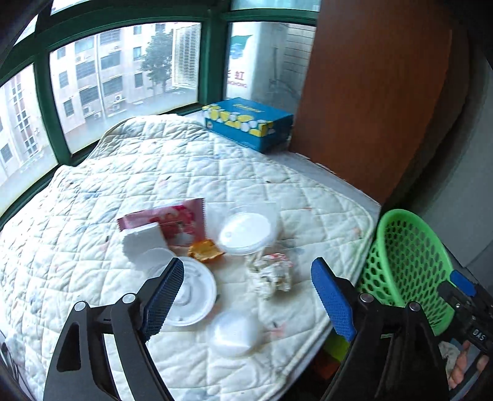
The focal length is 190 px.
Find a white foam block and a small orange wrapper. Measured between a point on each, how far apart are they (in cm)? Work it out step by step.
White foam block: pixel (145, 239), depth: about 22.3 cm
Small orange wrapper: pixel (205, 250), depth: about 24.9 cm
Difference across the image: about 8.0 cm
Depth difference = 24.9 - 22.3 = 2.6 cm
Straight-line distance = sqrt(difference across the image^2 + depth difference^2) = sqrt(8.0^2 + 2.6^2) = 8.4 cm
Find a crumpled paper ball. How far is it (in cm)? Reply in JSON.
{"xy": [271, 274], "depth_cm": 21.0}
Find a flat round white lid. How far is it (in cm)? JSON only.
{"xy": [193, 293], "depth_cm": 22.9}
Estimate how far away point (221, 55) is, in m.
0.572
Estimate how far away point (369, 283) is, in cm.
25.8
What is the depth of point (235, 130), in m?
0.468
